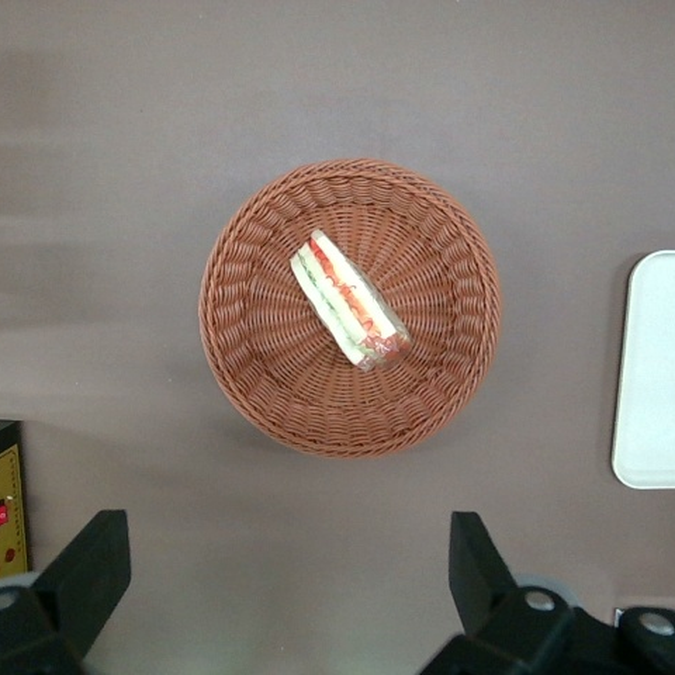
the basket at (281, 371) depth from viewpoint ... 58.4 cm.
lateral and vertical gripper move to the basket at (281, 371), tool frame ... Left 4.1 cm / down 4.6 cm.
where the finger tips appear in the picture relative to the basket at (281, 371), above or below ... Below.
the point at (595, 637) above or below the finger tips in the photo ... Below.
